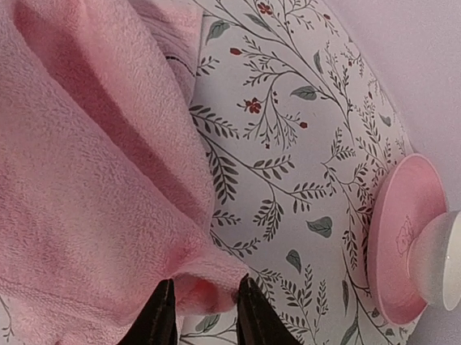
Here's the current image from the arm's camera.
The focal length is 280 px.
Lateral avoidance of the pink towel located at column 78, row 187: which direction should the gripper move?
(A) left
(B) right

B

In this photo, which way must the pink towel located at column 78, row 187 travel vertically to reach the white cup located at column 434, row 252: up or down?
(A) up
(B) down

B

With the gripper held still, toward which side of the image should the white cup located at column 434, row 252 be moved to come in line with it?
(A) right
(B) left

B

